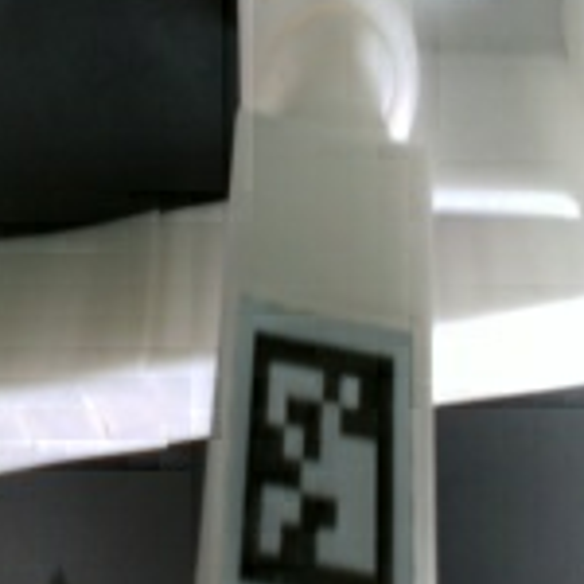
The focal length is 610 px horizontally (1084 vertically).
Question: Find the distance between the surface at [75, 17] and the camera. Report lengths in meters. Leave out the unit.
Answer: 0.141

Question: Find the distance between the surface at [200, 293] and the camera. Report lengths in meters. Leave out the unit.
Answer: 0.154

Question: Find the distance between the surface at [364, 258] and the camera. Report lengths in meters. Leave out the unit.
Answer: 0.087

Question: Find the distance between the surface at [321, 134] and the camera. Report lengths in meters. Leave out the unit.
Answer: 0.092

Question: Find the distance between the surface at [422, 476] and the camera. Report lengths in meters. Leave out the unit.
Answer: 0.080

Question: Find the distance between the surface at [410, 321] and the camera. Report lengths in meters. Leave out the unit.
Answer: 0.086

